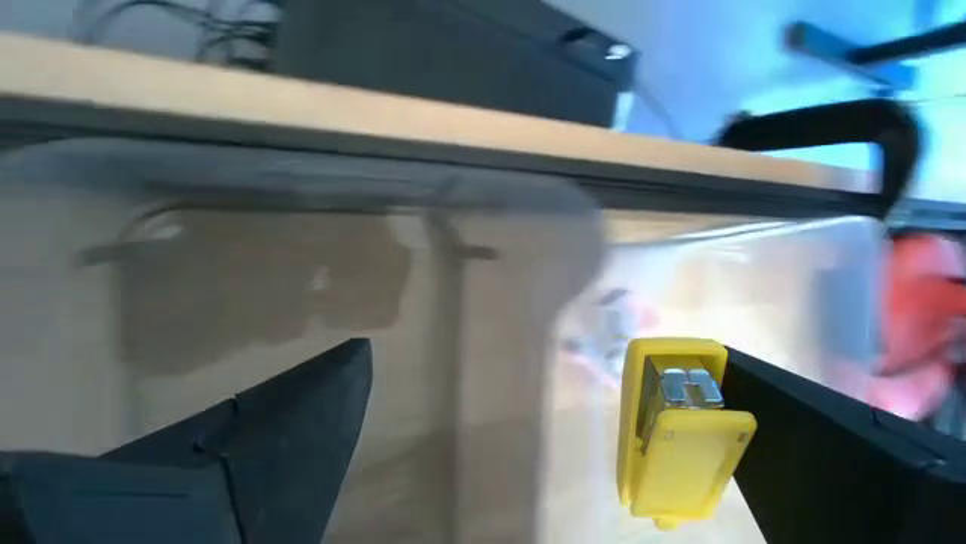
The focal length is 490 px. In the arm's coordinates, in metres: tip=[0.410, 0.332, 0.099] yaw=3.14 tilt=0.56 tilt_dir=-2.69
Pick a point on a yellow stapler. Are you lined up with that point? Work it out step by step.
Yellow stapler: at (682, 428)
Where the gripper would land: (393, 301)
Gap right in the image ≈ 0.009 m
Gap up in the image ≈ -0.005 m
Image right, in the arm's axes = (cos(yaw), sin(yaw)) = (cos(3.14), sin(3.14)) = (-1.000, 0.002)
Image up, in the arm's axes = (-sin(yaw), cos(yaw)) = (-0.002, -1.000)
Move = gap right * image right + gap up * image up = 0.009 * (-1.000, 0.002) + (-0.005) * (-0.002, -1.000) = (-0.009, 0.005) m
New position = tip + move = (0.410, 0.332) + (-0.009, 0.005) = (0.401, 0.337) m
Distance to move = sqrt((-0.009)^2 + 0.005^2) = 0.010 m
Lined up (within 0.02 m)? 0.010 < 0.02, so yes
